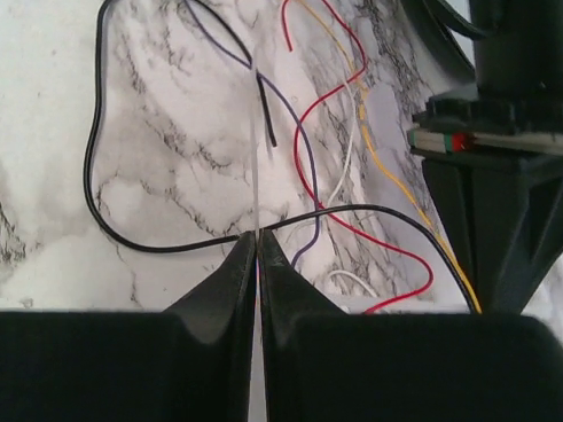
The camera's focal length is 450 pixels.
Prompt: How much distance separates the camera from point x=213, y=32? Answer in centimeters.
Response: Roughly 24.7 cm.

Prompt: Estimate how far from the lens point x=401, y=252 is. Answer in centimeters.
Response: 29.3 cm.

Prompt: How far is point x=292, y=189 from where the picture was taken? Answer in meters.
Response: About 0.250 m from the camera.

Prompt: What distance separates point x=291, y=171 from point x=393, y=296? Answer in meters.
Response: About 0.099 m, straight-line.

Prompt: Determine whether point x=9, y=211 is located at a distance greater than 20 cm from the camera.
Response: no

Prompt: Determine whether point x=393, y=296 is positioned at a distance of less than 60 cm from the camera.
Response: yes

